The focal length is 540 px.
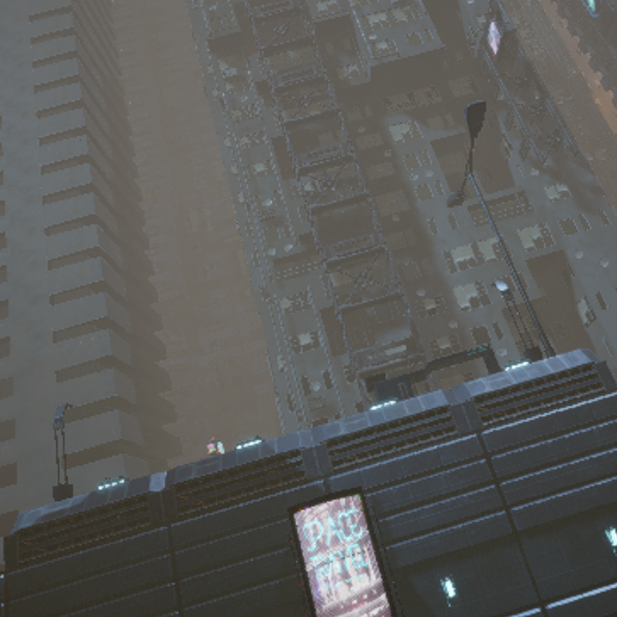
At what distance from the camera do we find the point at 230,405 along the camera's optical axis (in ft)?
227

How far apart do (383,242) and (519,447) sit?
1948cm

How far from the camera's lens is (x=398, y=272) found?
36902mm

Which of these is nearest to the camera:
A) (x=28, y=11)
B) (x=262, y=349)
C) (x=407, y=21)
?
(x=407, y=21)

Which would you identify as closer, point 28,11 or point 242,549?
point 242,549

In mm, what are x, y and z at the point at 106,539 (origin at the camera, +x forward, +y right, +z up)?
(21336, -7641, -8842)

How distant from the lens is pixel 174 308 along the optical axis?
7649 centimetres

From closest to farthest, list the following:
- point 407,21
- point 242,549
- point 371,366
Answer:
point 242,549 → point 371,366 → point 407,21

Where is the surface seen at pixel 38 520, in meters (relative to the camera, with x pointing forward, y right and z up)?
(21.49, -10.21, -8.11)

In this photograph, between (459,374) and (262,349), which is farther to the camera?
(262,349)

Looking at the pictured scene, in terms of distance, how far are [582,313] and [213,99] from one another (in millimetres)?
36856

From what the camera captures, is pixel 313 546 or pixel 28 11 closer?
pixel 313 546

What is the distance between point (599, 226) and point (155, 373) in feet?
121

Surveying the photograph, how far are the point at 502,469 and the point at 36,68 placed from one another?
5185cm

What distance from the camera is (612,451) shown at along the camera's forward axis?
62.6 feet

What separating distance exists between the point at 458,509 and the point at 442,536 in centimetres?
108

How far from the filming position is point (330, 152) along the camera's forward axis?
41492 millimetres

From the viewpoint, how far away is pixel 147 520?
21.0 metres

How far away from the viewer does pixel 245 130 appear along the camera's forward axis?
45.2 metres

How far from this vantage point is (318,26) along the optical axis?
148ft

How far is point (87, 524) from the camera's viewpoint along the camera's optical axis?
69.5 ft

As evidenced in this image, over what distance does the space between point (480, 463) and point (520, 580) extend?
4049mm

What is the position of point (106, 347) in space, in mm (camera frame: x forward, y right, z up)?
(39157, -13978, -2763)
